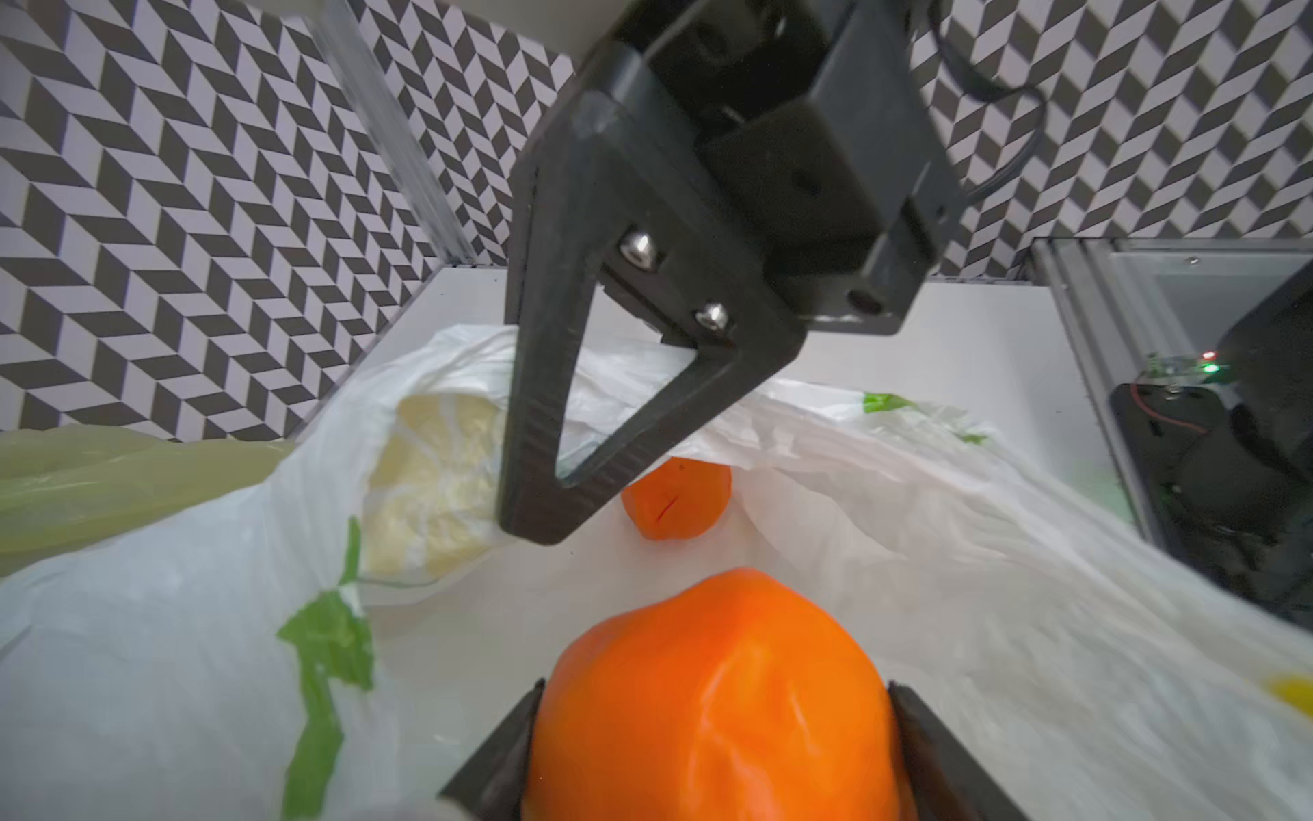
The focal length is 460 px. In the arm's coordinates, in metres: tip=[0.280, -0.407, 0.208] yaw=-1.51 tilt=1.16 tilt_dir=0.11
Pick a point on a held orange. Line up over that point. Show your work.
Held orange: pixel (718, 695)
Going straight down, the gripper lands at: (694, 698)
Error right in the image ≈ 0.008 m
Error up in the image ≈ -0.006 m
Image right, in the arm's axes = (cos(yaw), sin(yaw)) = (cos(-1.51), sin(-1.51)) = (0.061, -0.998)
Image up, in the arm's axes = (-sin(yaw), cos(yaw)) = (0.998, 0.061)
Move = error right * image right + error up * image up = 0.008 * (0.061, -0.998) + (-0.006) * (0.998, 0.061) = (-0.006, -0.008) m
Goal = tip + move = (0.280, -0.407) + (-0.006, -0.008) = (0.274, -0.415) m
Distance to move = sqrt((-0.006)^2 + (-0.008)^2) = 0.010 m
Already lined up (within 0.02 m)? 0.010 < 0.02, so yes
